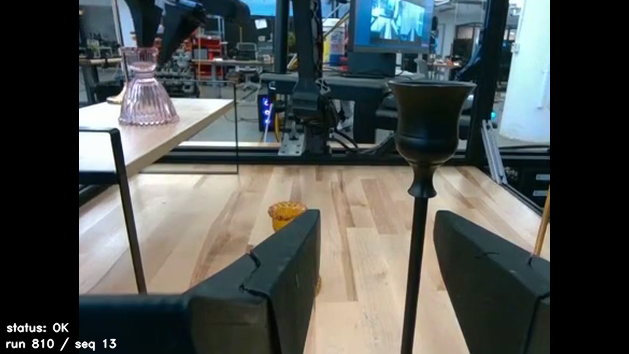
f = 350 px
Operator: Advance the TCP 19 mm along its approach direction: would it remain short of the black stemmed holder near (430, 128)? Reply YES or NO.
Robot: YES
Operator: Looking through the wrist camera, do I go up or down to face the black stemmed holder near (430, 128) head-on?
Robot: up
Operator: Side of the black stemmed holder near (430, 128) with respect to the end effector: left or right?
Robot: right
